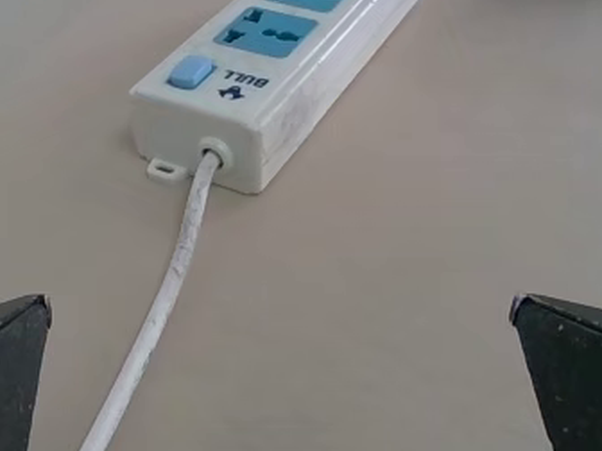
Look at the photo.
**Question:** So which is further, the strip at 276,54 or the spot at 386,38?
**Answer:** I'd go with the spot at 386,38.

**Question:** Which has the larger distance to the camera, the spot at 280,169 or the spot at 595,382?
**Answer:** My answer is the spot at 280,169.

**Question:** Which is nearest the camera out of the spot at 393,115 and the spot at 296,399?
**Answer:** It's the spot at 296,399.

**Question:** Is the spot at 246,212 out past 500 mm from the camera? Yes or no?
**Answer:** no

